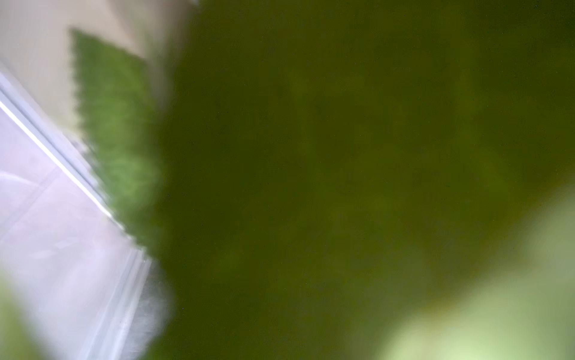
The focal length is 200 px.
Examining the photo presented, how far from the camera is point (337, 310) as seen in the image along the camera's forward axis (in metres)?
0.045

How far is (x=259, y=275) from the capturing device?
0.162ft

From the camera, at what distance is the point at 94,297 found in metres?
0.354

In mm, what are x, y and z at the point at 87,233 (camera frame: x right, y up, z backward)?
(-354, -102, -357)

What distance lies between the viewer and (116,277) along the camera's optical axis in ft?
1.280

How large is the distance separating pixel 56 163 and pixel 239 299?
1.437 ft

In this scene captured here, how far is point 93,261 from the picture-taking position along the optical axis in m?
0.363

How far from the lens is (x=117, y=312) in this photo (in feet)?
1.125

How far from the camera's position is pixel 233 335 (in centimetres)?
6.2

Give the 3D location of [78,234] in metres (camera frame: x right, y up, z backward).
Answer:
(-0.355, -0.100, -0.340)

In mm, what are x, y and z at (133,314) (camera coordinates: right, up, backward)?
(-258, -223, -337)

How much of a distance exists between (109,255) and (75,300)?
0.266 feet

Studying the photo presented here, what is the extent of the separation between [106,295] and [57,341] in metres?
0.076

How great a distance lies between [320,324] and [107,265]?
51.3 centimetres

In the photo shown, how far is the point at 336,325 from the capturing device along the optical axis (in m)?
0.063

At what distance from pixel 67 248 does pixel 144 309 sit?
0.497 ft

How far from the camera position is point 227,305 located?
0.155 feet
